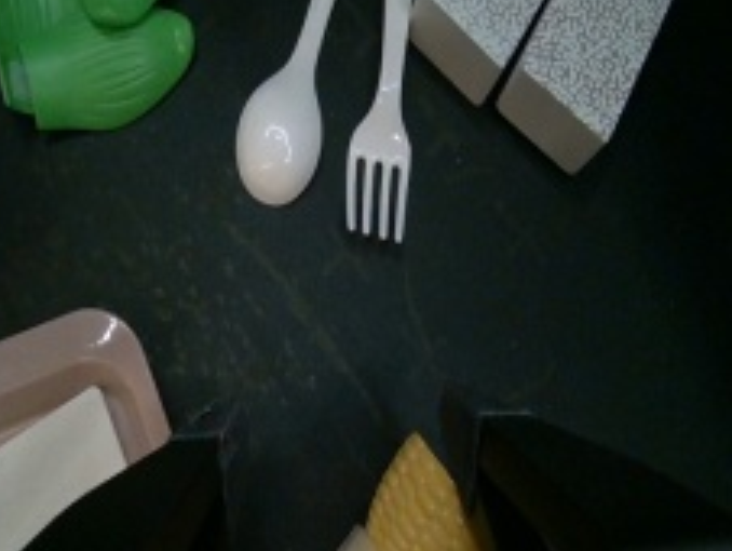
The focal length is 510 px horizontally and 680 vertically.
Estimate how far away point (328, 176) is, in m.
0.197
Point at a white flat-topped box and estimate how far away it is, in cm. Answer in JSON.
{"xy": [578, 72], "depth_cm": 18.6}
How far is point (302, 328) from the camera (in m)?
0.187
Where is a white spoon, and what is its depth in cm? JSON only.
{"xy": [280, 128], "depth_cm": 18.7}
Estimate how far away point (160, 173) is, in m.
0.193
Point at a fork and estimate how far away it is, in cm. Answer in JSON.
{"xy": [380, 160], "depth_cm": 19.3}
